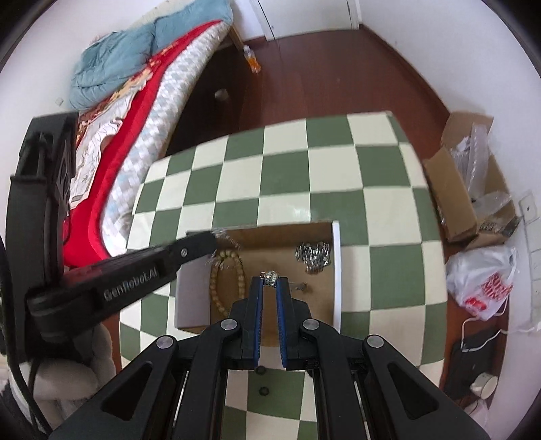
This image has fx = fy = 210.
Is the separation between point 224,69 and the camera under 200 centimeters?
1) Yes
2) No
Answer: 1
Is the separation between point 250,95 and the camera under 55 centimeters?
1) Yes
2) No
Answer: 2
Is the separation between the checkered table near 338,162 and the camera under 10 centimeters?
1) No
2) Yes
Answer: 1
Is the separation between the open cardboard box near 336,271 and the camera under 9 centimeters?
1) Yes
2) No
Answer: 2
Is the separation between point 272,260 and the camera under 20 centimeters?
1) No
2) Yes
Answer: 1
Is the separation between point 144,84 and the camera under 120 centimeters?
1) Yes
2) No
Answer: 1
